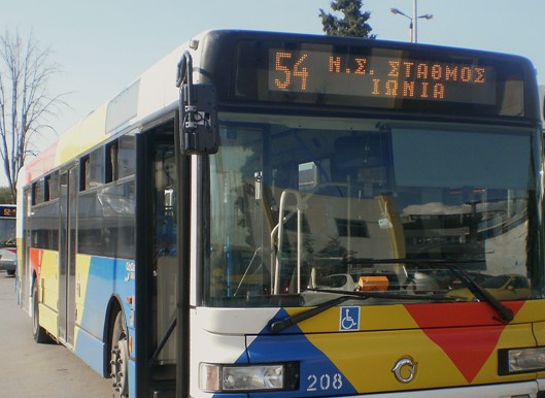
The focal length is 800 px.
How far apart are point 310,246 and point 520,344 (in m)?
1.72

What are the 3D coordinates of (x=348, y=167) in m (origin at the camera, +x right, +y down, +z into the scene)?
(0.50, -0.21, 5.28)

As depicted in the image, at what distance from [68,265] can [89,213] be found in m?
1.38

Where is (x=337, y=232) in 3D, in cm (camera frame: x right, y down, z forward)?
(42, 22, 514)

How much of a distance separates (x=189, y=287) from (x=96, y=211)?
3.18m

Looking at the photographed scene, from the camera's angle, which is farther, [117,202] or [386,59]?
[117,202]

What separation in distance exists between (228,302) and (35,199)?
8644mm

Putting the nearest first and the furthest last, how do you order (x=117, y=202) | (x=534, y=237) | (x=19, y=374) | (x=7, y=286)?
(x=534, y=237) → (x=117, y=202) → (x=19, y=374) → (x=7, y=286)

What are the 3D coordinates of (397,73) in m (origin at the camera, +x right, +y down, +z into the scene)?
(0.86, -0.86, 5.57)

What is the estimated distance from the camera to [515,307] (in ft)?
18.1

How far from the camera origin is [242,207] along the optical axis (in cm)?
505

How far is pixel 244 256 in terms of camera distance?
5006 mm

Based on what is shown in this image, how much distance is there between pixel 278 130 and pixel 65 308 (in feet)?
18.4

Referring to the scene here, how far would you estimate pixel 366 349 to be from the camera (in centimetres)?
510

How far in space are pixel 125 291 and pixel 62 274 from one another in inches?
143

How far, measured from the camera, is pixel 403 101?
18.2 feet

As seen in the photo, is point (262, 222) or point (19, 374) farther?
point (19, 374)

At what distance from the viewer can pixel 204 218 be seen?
503 cm

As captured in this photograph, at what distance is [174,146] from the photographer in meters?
6.02

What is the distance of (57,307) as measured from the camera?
1052cm

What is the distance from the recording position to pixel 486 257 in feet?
18.2

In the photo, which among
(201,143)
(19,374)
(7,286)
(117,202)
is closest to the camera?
(201,143)

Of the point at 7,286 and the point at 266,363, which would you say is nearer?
the point at 266,363
